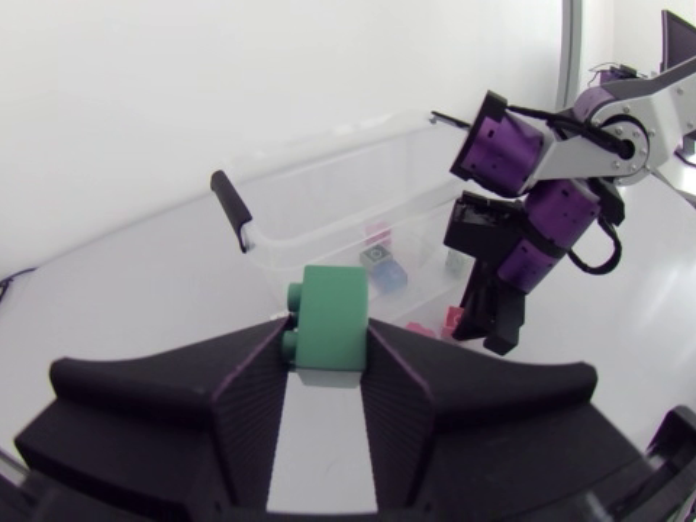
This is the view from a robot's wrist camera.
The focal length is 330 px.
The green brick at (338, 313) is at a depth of 3.7 inches.
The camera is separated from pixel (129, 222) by 22.3 inches.
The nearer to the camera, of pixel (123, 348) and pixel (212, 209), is pixel (123, 348).
